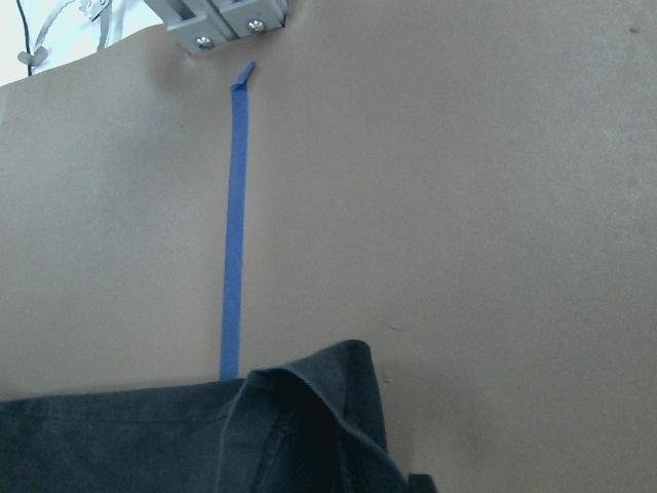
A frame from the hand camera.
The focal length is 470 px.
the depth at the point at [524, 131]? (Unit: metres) 0.201
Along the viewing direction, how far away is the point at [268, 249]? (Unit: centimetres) 23.0
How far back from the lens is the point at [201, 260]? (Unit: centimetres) 24.3
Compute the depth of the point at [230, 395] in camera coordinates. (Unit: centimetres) 21.0
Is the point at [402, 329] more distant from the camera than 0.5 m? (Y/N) N.
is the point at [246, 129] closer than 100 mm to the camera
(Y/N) N.
